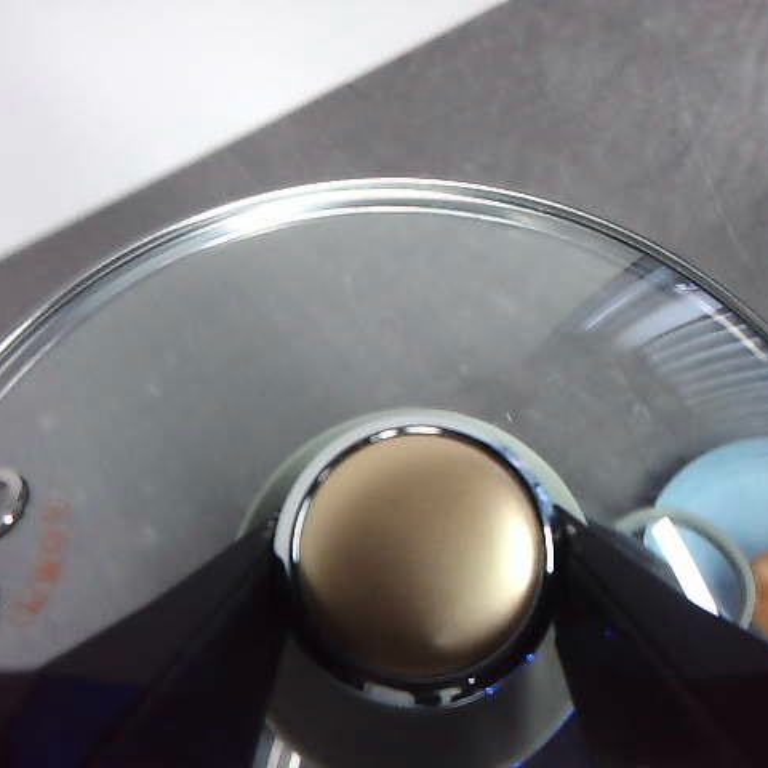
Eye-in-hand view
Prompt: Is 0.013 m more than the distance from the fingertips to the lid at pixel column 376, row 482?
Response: no

